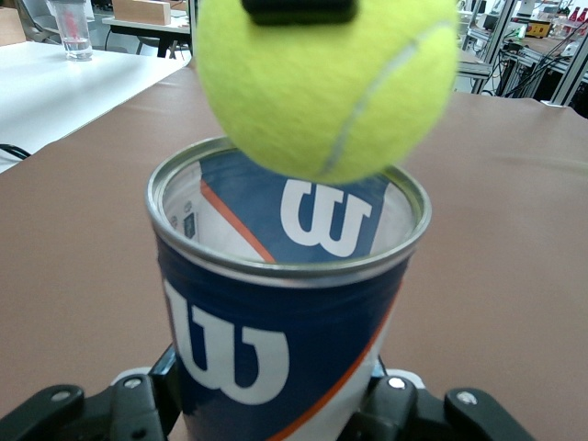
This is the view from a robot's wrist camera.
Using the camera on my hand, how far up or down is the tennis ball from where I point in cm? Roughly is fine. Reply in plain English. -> The tool-frame vertical offset from the gripper line to the tennis ball comes out to 10 centimetres up.
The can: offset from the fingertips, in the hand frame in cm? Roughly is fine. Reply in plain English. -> Seen from the gripper's frame, the fingertips reach the can by moving 1 centimetre right, 6 centimetres up and 8 centimetres back.
